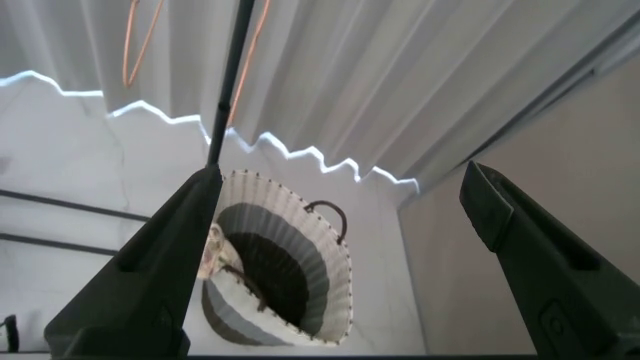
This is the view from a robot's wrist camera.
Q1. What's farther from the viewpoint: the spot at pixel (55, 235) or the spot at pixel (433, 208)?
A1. The spot at pixel (433, 208), it's more distant.

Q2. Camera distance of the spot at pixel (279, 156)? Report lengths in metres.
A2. About 1.60 meters.

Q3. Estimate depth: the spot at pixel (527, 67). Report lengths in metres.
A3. 1.25 meters from the camera.

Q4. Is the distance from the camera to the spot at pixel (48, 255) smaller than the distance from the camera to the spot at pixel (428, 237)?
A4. Yes.

